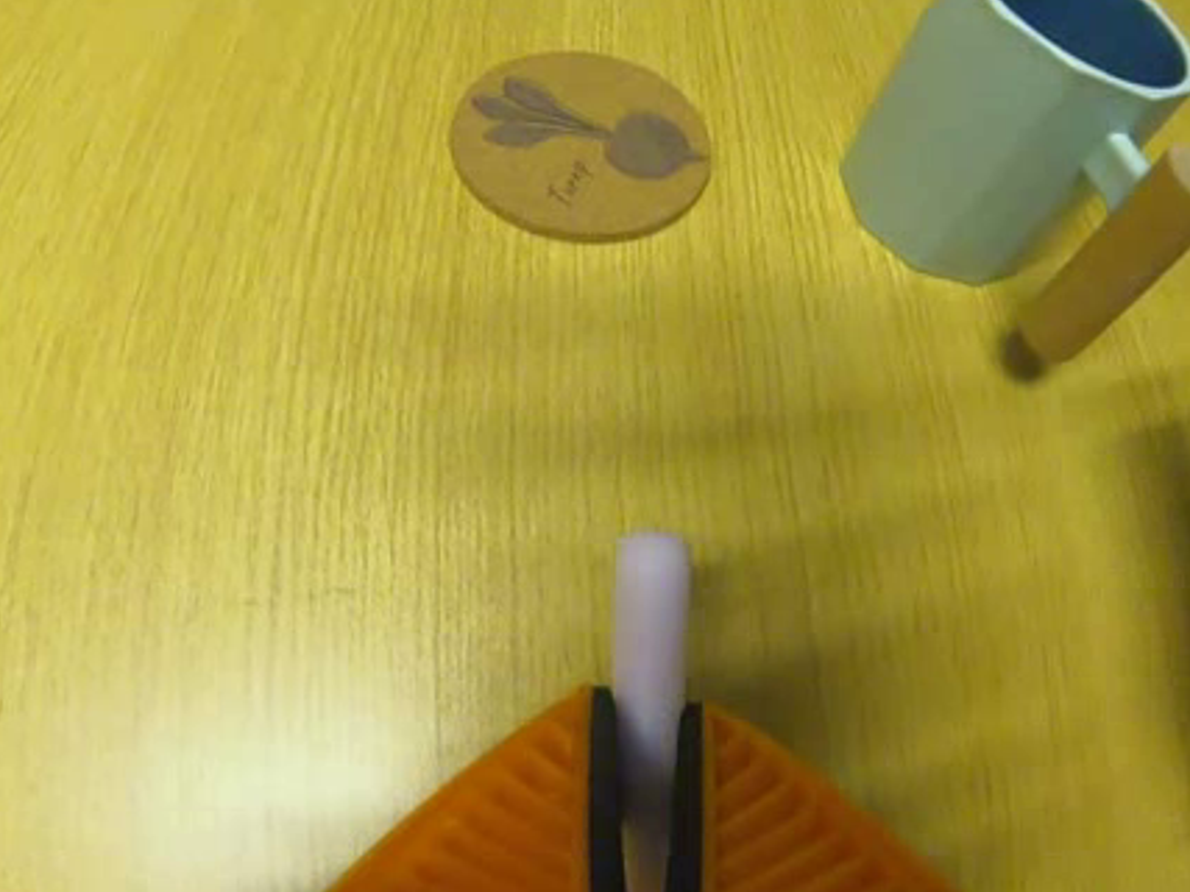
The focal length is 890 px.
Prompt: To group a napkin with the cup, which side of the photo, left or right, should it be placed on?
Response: Right

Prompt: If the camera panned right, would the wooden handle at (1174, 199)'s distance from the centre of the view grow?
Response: No

